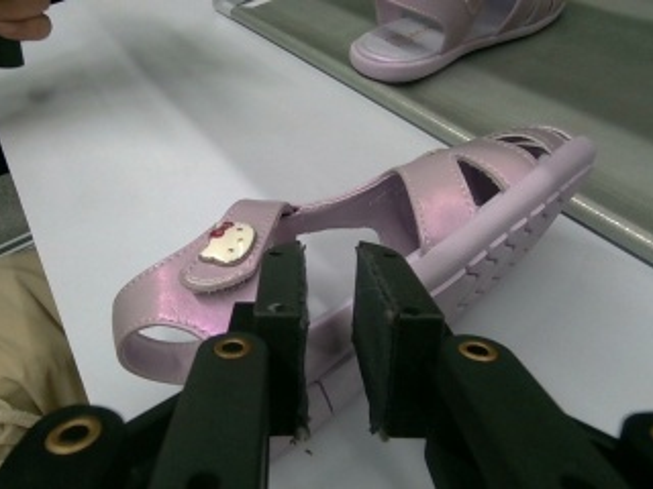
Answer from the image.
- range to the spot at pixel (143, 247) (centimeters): 21
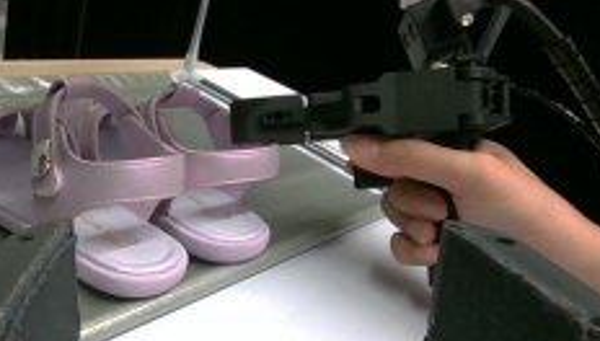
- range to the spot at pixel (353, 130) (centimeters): 30
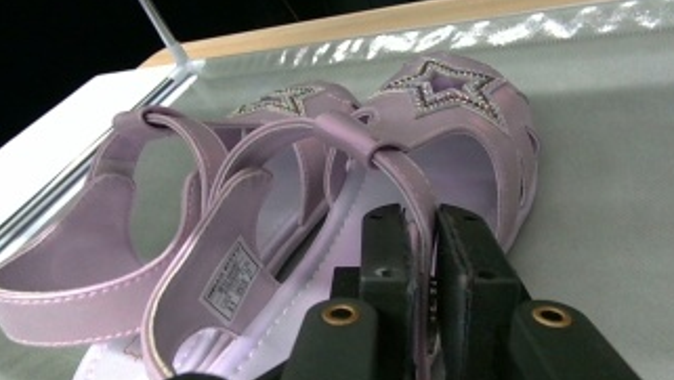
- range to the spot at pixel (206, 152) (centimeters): 13
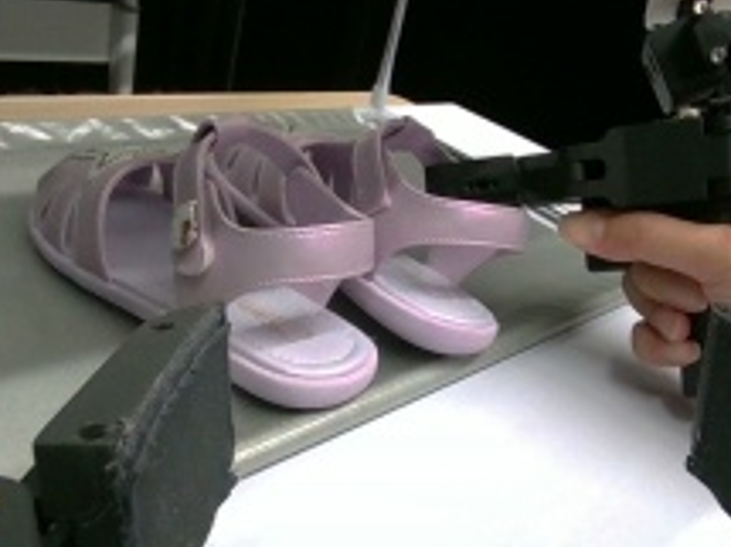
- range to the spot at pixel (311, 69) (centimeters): 182
